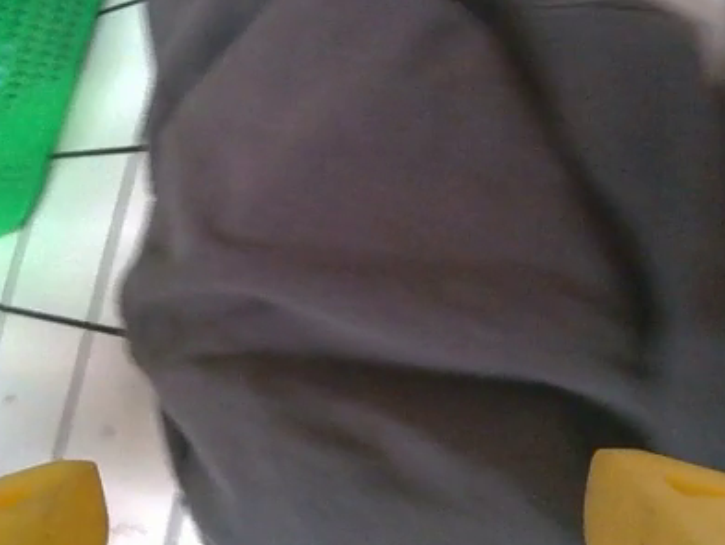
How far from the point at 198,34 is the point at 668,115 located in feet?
0.613

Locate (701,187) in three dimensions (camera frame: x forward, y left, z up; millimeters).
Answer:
(201, -92, 23)

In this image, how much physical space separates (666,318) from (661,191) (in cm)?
3.7

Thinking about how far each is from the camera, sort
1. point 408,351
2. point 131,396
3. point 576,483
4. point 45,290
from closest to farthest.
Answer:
1. point 576,483
2. point 408,351
3. point 131,396
4. point 45,290

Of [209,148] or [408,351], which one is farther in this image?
[209,148]

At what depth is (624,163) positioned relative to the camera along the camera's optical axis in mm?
214

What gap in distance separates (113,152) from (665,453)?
33.1 cm

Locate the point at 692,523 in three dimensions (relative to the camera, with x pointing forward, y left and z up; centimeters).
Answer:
(7.3, -3.2, -2.4)

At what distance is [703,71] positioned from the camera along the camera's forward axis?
20.9 cm

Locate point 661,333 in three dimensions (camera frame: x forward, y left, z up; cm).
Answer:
(19.5, -7.8, -1.6)

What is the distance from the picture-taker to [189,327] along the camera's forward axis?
25.6 centimetres

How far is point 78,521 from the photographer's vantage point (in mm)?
86

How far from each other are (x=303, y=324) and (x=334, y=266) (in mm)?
22

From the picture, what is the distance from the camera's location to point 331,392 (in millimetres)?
223

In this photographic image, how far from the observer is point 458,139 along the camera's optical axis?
0.744 feet

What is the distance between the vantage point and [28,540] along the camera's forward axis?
2.89 inches

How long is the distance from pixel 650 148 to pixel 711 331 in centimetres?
5.5

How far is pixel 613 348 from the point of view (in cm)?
19.7

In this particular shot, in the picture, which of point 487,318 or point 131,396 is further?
point 131,396

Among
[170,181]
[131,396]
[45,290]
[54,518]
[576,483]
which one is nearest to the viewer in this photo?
[54,518]

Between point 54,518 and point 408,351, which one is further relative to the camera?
point 408,351

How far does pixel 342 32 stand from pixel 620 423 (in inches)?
5.82

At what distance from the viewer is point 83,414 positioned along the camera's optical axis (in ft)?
1.200
